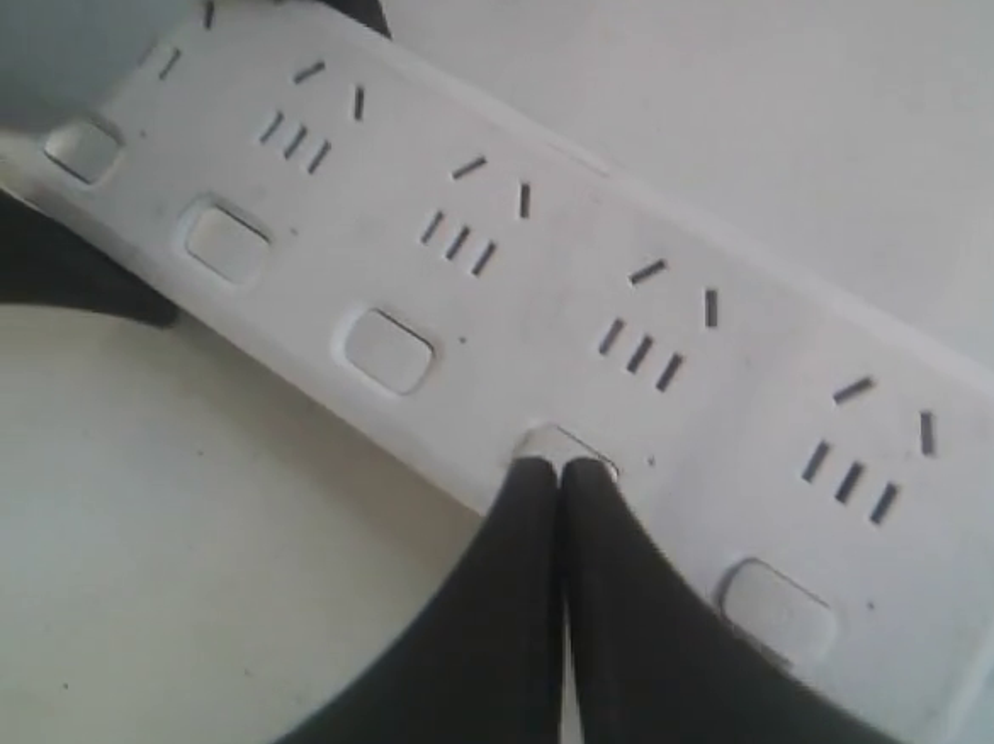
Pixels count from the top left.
sideways and up-down TCP shift to the power strip seen at column 485, row 296 = Left: 0.4 inches; up: 1.1 inches.
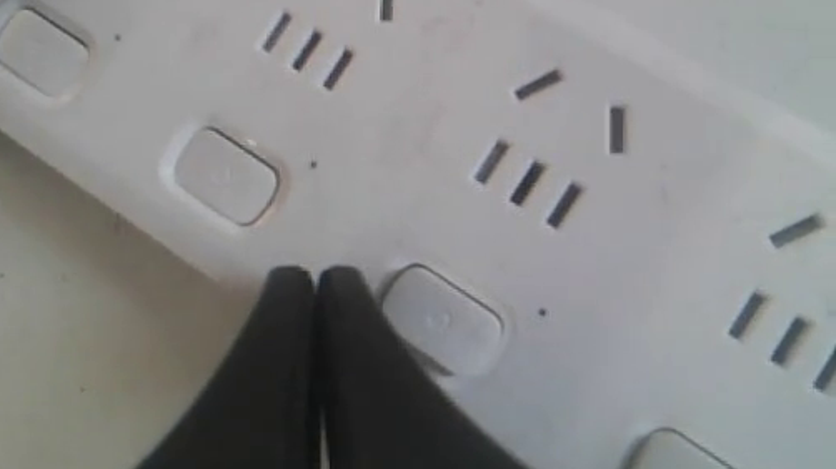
sideways and up-down TCP shift to the power strip seen at column 278, row 69 = Left: 0.1 inches; up: 1.5 inches.
